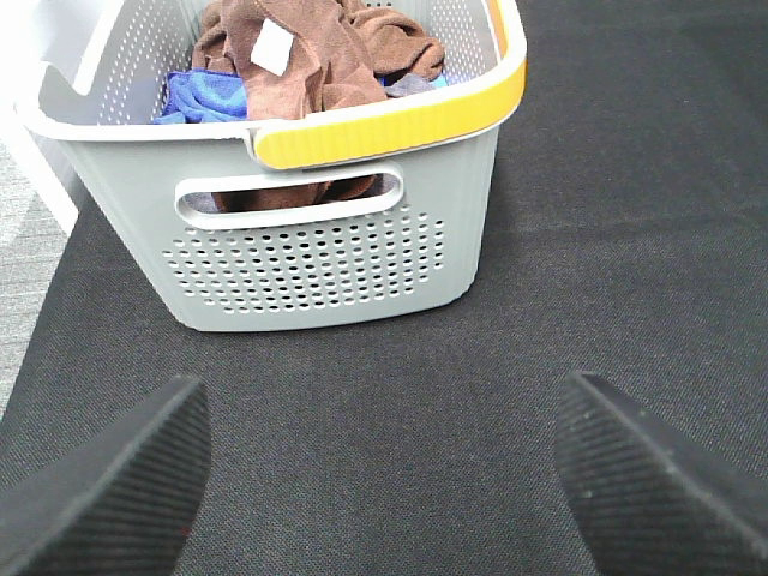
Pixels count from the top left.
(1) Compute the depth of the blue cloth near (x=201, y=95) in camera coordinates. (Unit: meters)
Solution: 0.484
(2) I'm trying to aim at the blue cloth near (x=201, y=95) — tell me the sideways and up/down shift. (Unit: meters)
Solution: left: 0.141; up: 0.027
